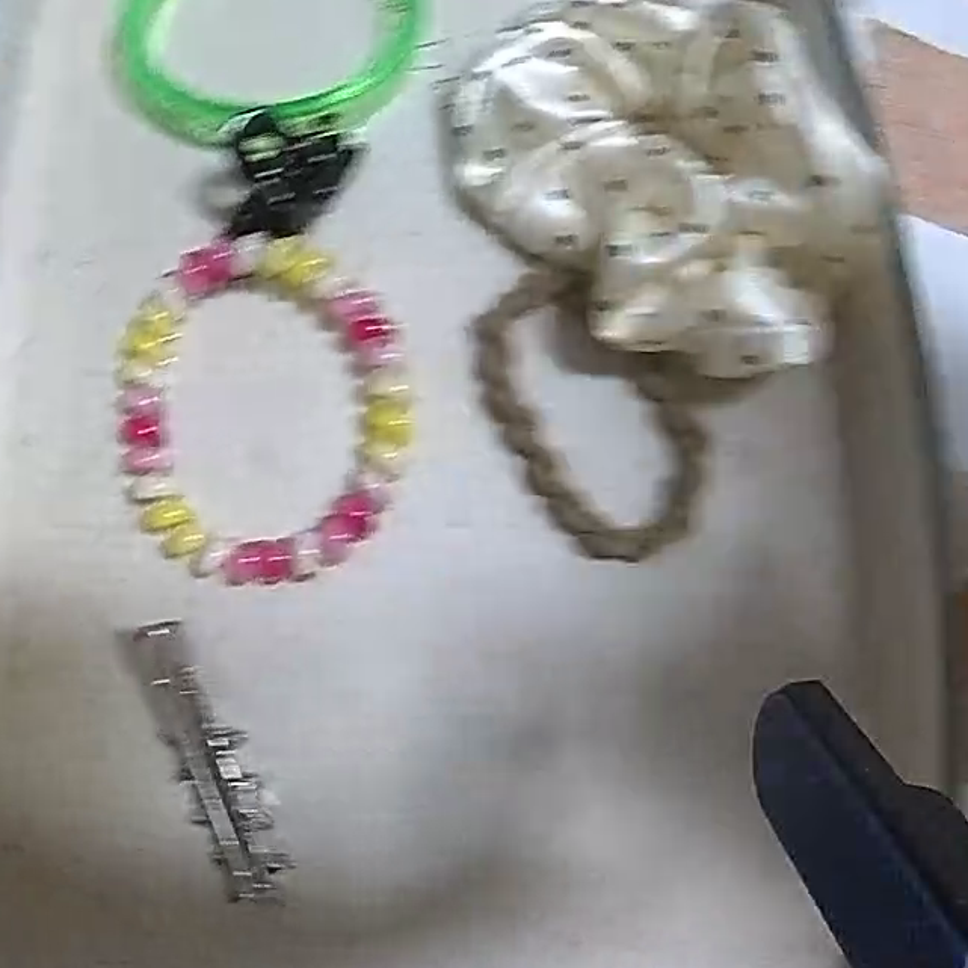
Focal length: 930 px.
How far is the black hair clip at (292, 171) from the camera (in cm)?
20.0
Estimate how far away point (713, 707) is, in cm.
18.2
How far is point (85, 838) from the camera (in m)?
0.18
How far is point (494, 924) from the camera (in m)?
0.17
